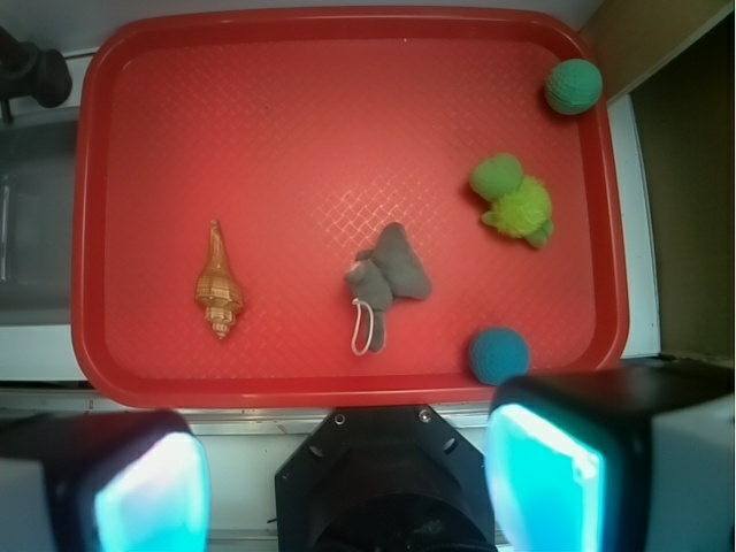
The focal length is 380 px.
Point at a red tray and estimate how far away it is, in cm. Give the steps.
Location: (345, 68)
Endpoints: (75, 217), (617, 197)
Size in the image = √((617 - 75)² + (217 - 197)²) = 542 px
Physical size ≈ 41.4 cm
Distance = focal length × physical size / size in the image = 380 × 41.4 / 542 = 29.0 cm
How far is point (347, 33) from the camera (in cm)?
30.3
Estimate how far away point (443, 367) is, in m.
0.283
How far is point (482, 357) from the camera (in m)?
0.264
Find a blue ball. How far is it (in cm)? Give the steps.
Location: (498, 355)
Endpoints: (471, 367), (526, 341)
Size in the image = √((526 - 471)² + (367 - 341)²) = 61 px
Physical size ≈ 4.3 cm
Distance = focal length × physical size / size in the image = 380 × 4.3 / 61 = 26.8 cm
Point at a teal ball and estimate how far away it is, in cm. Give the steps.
Location: (573, 85)
Endpoints: (545, 87), (602, 87)
Size in the image = 602 - 545 = 57 px
Physical size ≈ 4.3 cm
Distance = focal length × physical size / size in the image = 380 × 4.3 / 57 = 28.7 cm
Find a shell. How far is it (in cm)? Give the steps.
Location: (217, 283)
Endpoints: (195, 286), (231, 274)
Size in the image = √((231 - 195)² + (286 - 274)²) = 38 px
Physical size ≈ 2.7 cm
Distance = focal length × physical size / size in the image = 380 × 2.7 / 38 = 27.0 cm
